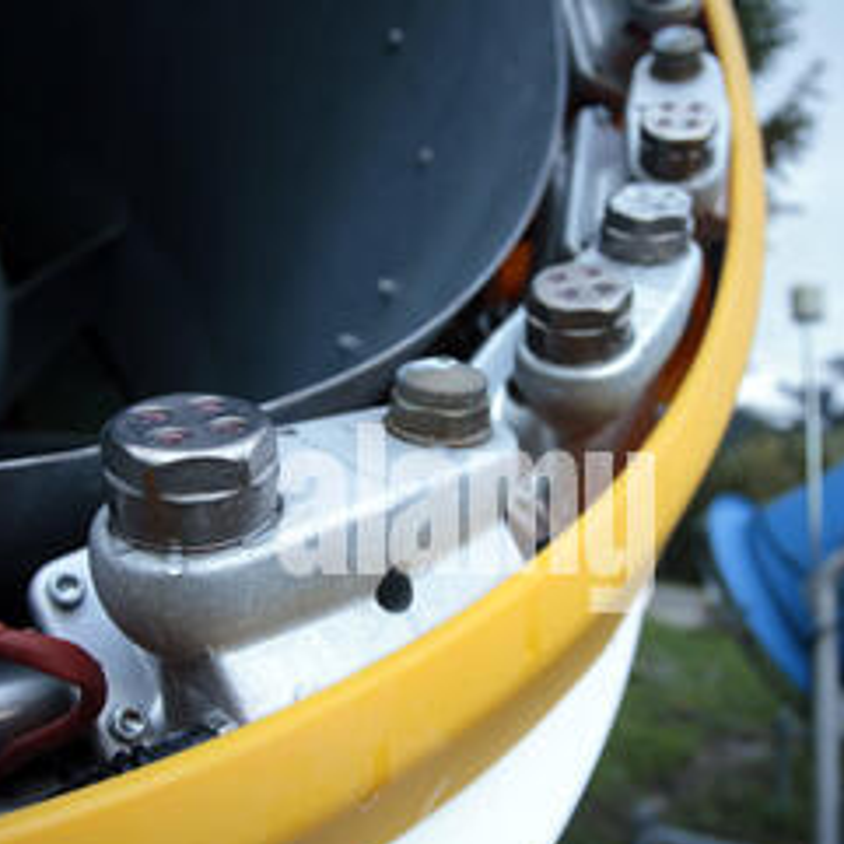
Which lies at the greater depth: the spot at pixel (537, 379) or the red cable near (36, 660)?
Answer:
I think the spot at pixel (537, 379).
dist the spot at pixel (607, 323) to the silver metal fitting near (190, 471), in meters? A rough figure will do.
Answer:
0.17 m or so.
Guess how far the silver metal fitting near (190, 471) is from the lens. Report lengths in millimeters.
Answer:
That's 355 mm.
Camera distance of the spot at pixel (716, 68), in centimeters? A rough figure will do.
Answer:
Around 56 cm.
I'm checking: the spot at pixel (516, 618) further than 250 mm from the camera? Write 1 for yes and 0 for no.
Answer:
1
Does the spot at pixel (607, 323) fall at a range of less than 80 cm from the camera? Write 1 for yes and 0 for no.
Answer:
1
